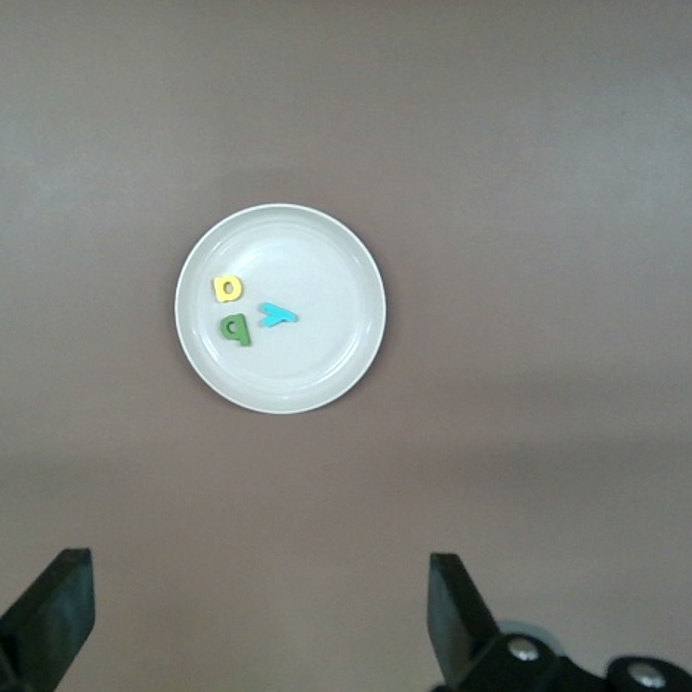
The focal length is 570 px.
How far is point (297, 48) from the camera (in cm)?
52.0
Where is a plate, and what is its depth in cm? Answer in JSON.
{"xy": [278, 294], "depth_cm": 55.7}
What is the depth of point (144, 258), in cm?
55.7
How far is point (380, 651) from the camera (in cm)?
62.6
